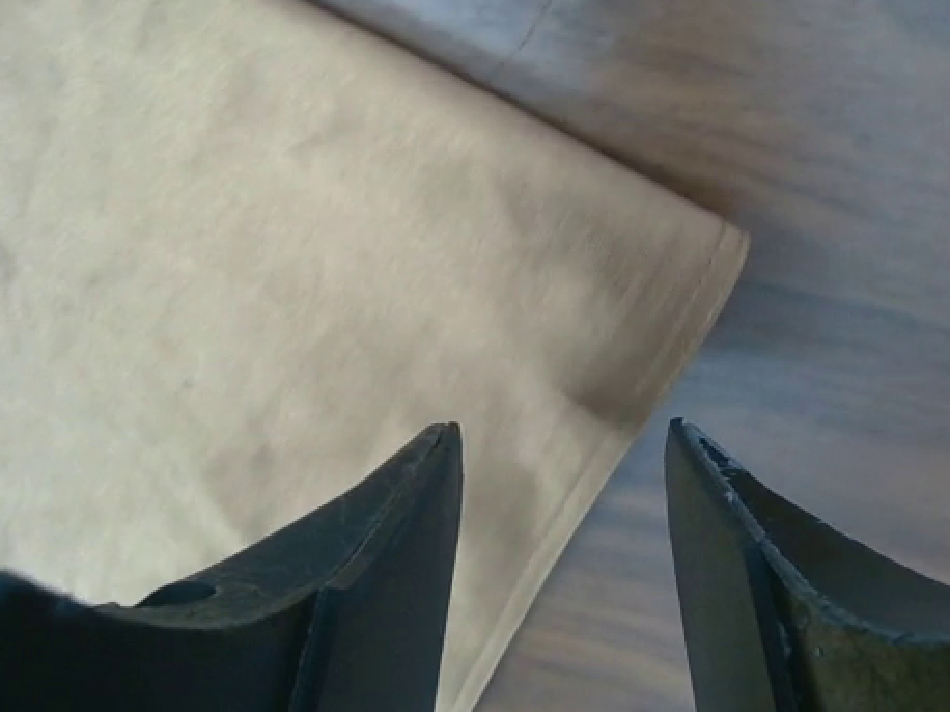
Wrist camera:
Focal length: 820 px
Question: How should I move, left or right, to get my gripper in line with the cloth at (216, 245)?
Answer: Looks like left.

Question: depth from camera for the cloth
Answer in millimetres. A rough figure will do.
Answer: 184 mm from the camera.

